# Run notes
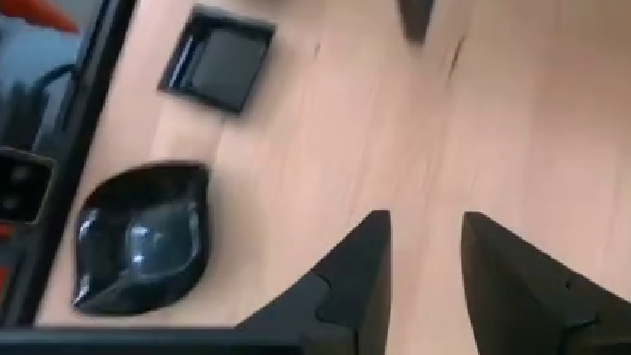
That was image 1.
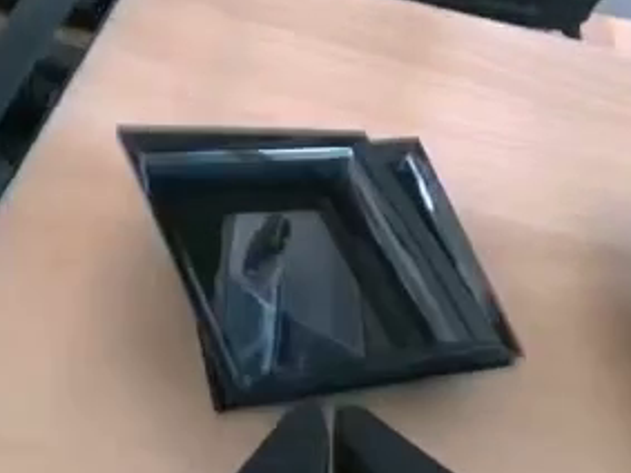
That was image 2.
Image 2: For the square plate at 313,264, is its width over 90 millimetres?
No
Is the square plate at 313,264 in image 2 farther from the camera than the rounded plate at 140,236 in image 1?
No
